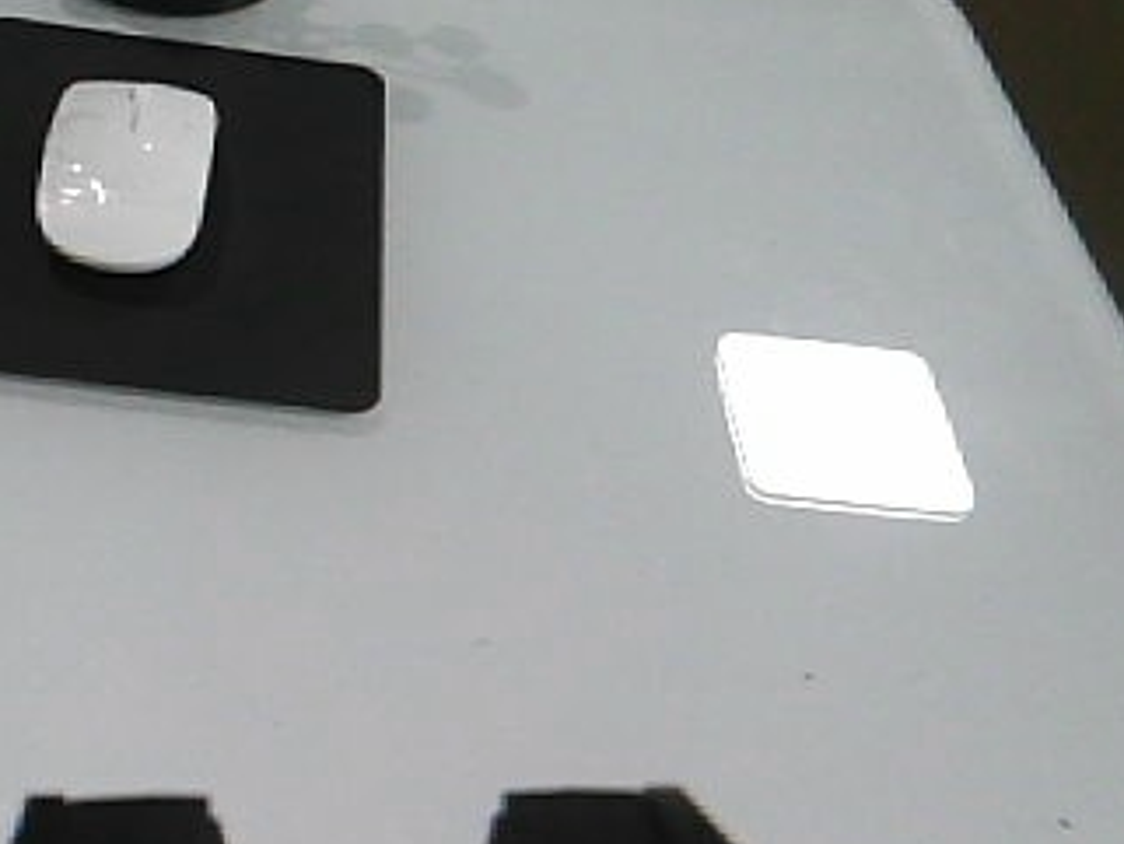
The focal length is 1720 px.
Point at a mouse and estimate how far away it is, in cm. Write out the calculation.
Location: (131, 145)
Edge pixels: (44, 163), (203, 188)
Size in pixels = √((203 − 44)² + (188 − 163)²) = 161 px
Actual size ≈ 5.6 cm
Depth = focal length × actual size ÷ size in pixels = 1720 × 5.6 ÷ 161 = 59.8 cm
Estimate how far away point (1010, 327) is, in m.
0.64
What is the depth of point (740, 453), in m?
0.57
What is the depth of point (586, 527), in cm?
53.7
